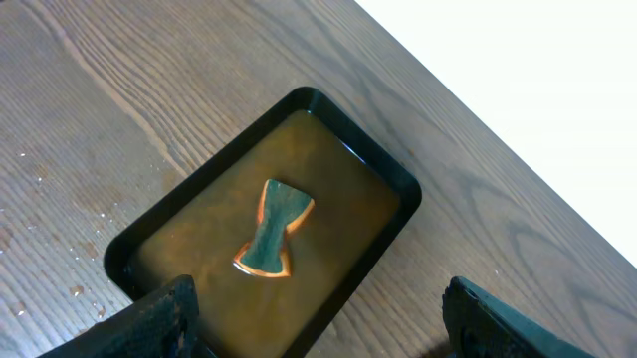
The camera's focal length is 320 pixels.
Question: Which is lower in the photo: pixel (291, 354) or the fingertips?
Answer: Pixel (291, 354).

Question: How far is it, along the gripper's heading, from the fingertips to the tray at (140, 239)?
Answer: 7 in.

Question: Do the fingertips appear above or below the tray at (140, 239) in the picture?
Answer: Below.

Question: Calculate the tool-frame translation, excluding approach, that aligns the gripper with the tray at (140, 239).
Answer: 7 in left, 4 in down.

